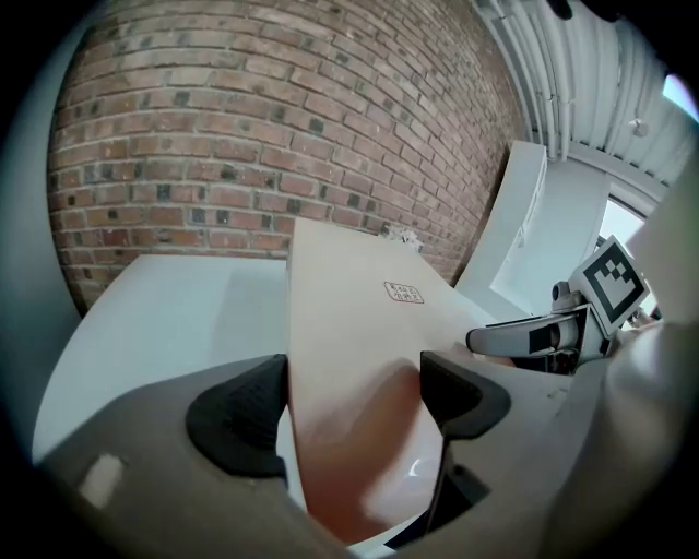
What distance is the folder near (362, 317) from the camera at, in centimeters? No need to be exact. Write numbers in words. Twelve centimetres.
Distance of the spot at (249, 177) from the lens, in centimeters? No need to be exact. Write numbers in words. Thirty-four centimetres.
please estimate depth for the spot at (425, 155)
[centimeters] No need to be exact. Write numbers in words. Fifty-five centimetres.
